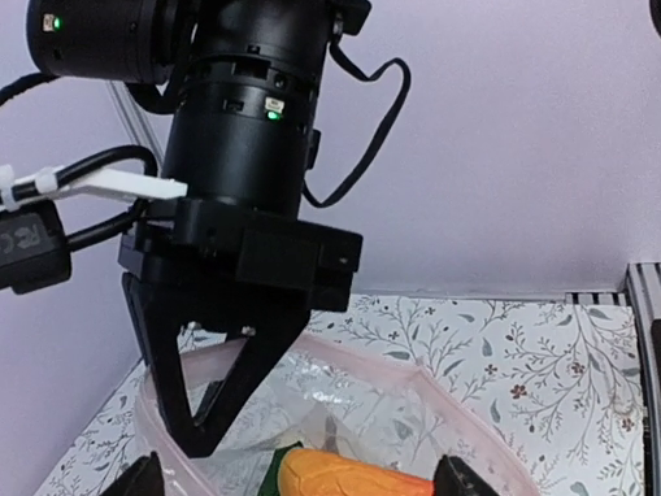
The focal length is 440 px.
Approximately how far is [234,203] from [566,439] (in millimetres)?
408

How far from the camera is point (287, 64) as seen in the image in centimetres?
15.0

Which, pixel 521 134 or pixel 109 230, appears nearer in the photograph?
pixel 109 230

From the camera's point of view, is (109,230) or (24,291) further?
(109,230)

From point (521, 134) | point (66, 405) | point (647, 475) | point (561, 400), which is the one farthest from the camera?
point (66, 405)

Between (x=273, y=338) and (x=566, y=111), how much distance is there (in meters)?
0.464

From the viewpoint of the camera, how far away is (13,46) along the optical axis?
1.548 feet

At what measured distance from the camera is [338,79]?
0.528 metres

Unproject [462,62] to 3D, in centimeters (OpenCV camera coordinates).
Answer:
(15.6, -21.4, 47.0)

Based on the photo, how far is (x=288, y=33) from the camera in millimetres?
150

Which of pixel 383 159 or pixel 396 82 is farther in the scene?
pixel 383 159

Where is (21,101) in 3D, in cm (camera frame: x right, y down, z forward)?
(-43.2, -21.1, 49.6)

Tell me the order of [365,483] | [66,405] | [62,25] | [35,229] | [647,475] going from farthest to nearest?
[66,405], [647,475], [365,483], [62,25], [35,229]

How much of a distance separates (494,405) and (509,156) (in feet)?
0.972

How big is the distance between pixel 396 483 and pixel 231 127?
171mm

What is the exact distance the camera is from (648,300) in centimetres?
47.5

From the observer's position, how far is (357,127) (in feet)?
1.844

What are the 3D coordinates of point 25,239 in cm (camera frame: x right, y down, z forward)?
(-9.4, -0.3, 11.4)

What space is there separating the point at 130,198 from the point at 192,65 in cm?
5.7

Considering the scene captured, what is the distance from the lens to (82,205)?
1.966ft

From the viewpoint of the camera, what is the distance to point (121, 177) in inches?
4.93

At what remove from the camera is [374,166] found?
587 mm

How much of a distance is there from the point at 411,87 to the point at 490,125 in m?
0.106
